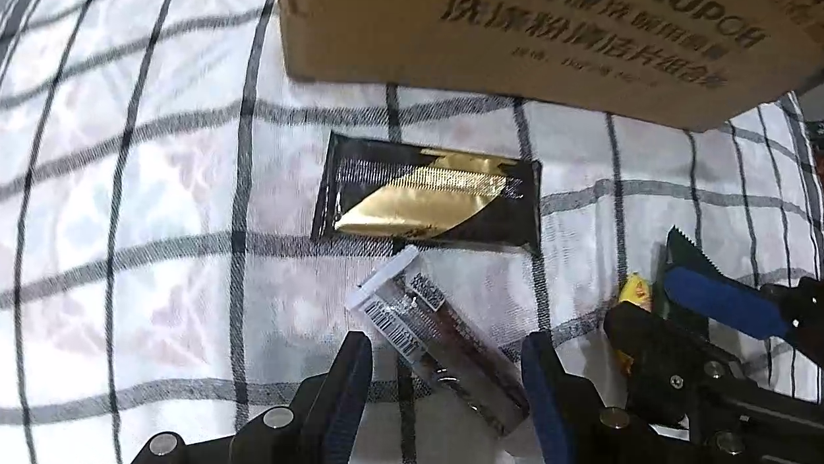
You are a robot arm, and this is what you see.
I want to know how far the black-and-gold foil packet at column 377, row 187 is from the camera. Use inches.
The camera is 5.6 inches from the black-and-gold foil packet at column 377, row 187.
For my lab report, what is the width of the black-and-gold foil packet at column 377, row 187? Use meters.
Approximately 0.034 meters.
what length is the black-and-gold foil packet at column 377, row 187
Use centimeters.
That's around 8.5 centimeters.
